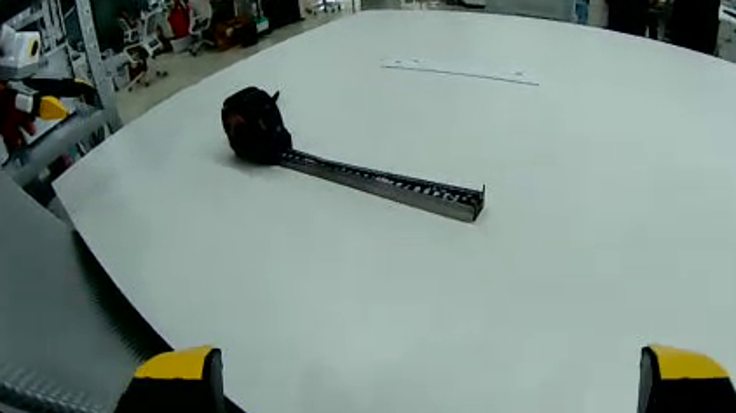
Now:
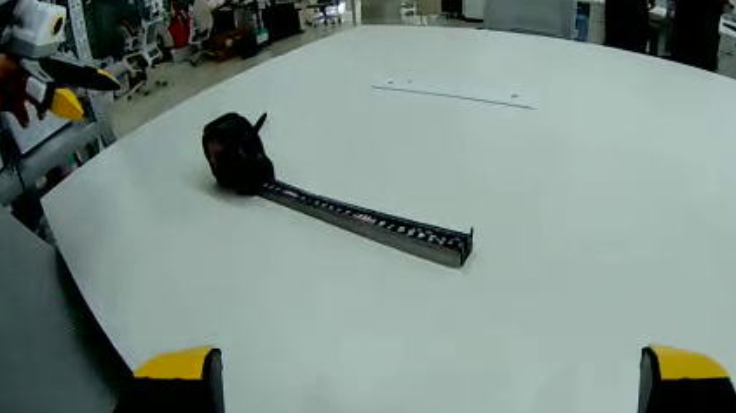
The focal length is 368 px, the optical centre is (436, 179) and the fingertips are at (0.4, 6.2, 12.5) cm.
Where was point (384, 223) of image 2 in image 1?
[401, 184]
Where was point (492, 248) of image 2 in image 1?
[502, 206]
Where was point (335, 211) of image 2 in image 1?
[353, 175]
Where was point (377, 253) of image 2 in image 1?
[394, 212]
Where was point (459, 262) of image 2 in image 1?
[472, 217]
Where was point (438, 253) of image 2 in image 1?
[452, 209]
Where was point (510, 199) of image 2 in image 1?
[517, 164]
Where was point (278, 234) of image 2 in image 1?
[296, 199]
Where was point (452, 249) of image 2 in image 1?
[466, 205]
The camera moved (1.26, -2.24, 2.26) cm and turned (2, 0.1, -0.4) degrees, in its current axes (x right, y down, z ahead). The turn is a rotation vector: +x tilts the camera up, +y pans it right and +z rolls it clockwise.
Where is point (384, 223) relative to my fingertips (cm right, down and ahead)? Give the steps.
Same point in image 1: (401, 184)
Lens distortion: small
Corrected for the turn = (401, 184) rotated by (-2, -0.1, 0.4) degrees = (400, 197)
Disparity in y = 197 - 223 = -26 px
Pixels from centre = 197 - 179 = 18 px
Depth = (focal length · move down - pixels from centre · move ahead) / disparity = (368 · (-2.24) - 18 · 2.26) / (-26) = (-824.32 - 40.68) / (-26) = -865 / (-26) = 33.3 cm
Right of the camera = (x - centre x) · depth / focal length = (384 - 436) · 33.3 / 368 = -4.7 cm
Down from the camera = (y - centre y) · depth / focal length = (223 - 179) · 33.3 / 368 = 4.0 cm
Offset = (right, down, depth) - fingertips = (-4.7, 4.0, 33.3) - (0.4, 6.2, 12.5) = (-5.1, -2.2, 20.8) cm
If I closed now, would that point be between the fingertips? no
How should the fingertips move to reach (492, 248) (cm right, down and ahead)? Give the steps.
Same point in image 1: (502, 206)
Lens distortion: small
Corrected for the turn = (502, 206) rotated by (-2, -0.1, 0.4) degrees = (501, 219)
Disparity in y = 219 - 248 = -29 px
Pixels from centre = 219 - 179 = 40 px
Depth = (focal length · move down - pixels from centre · move ahead) / disparity = (368 · (-2.24) - 40 · 2.26) / (-29) = (-824.32 - 90.4) / (-29) = -914.72 / (-29) = 31.5 cm
Right of the camera = (x - centre x) · depth / focal length = (492 - 436) · 31.5 / 368 = 4.8 cm
Down from the camera = (y - centre y) · depth / focal length = (248 - 179) · 31.5 / 368 = 5.9 cm
Offset = (right, down, depth) - fingertips = (4.8, 5.9, 31.5) - (0.4, 6.2, 12.5) = (4.4, -0.3, 19.0) cm
If I closed now, would that point be between the fingertips? no
